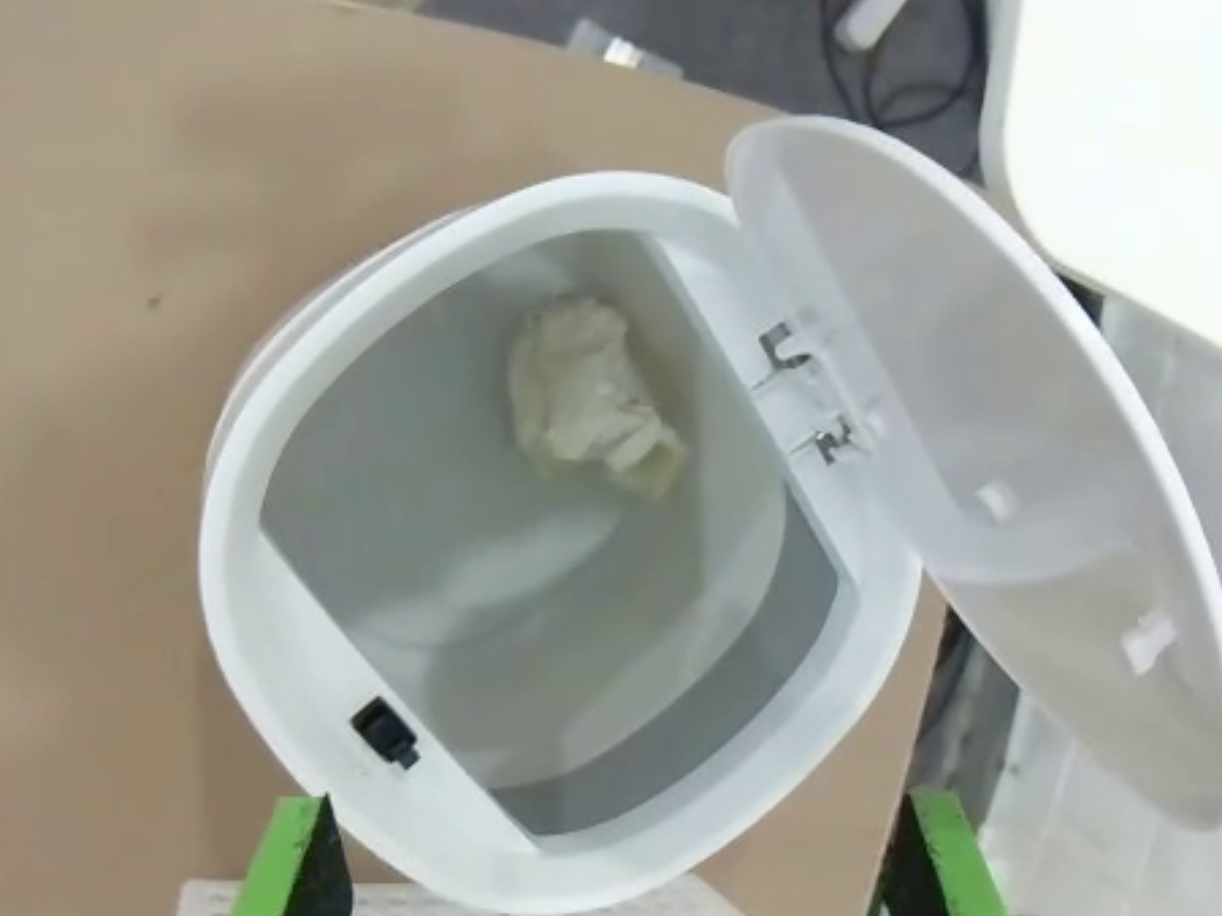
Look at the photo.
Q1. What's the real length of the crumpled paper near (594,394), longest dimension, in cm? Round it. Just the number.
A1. 6

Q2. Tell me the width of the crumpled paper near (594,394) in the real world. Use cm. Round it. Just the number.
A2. 4

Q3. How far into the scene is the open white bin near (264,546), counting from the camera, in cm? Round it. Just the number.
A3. 16

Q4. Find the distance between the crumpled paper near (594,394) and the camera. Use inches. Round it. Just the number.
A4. 11

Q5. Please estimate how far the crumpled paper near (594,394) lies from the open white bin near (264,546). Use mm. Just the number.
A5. 132

